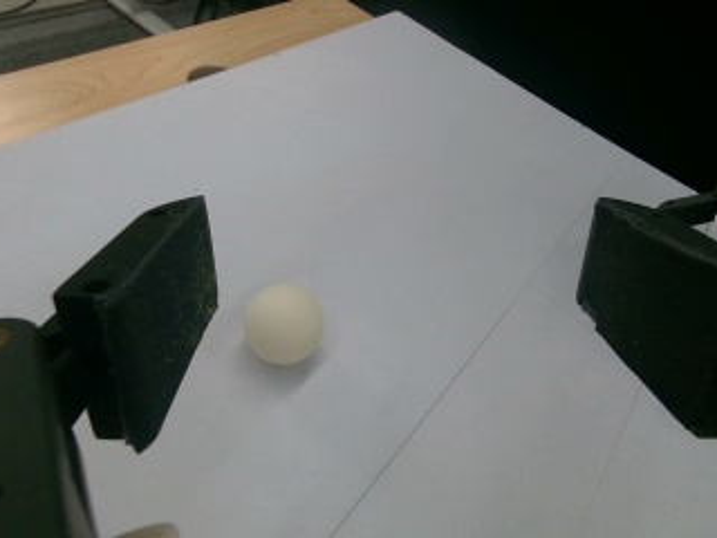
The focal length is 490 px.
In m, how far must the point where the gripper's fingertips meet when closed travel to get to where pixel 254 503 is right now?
0.16

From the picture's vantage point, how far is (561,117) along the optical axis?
0.50 metres

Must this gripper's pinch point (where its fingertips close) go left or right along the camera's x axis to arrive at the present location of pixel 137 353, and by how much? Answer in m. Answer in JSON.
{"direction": "left", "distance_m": 0.040}

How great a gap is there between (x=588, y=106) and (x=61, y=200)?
1014 mm

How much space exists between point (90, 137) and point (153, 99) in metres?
0.06

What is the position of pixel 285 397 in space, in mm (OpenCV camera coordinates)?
(-36, 65, 244)

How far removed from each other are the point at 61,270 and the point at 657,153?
1.04 metres

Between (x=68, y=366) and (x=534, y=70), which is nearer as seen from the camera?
(x=68, y=366)

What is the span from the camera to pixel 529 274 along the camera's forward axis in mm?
342

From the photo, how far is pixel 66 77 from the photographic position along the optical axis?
0.39m

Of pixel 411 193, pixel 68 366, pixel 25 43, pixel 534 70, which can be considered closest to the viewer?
pixel 68 366

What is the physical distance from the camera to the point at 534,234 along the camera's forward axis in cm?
37.1

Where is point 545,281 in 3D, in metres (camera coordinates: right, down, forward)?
(0.132, 0.009, 0.341)

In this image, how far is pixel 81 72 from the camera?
40.3 cm

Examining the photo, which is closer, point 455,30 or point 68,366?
point 68,366

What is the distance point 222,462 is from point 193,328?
0.15m

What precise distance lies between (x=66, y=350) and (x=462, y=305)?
0.26 m

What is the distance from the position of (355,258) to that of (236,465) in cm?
14.3

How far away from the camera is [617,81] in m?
0.94

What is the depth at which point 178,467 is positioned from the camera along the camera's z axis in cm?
21.3

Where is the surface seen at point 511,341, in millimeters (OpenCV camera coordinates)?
(96, 45, 301)

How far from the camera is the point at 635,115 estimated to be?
946 millimetres

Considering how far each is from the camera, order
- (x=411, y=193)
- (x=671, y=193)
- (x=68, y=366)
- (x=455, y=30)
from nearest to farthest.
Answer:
(x=68, y=366)
(x=411, y=193)
(x=671, y=193)
(x=455, y=30)

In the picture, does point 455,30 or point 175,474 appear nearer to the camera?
point 175,474

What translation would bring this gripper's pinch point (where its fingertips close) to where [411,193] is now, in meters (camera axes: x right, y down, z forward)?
(0.033, -0.052, 0.257)

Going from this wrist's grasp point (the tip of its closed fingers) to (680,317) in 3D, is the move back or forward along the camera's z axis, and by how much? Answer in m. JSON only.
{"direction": "back", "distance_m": 0.028}

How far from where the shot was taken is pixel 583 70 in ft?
3.21
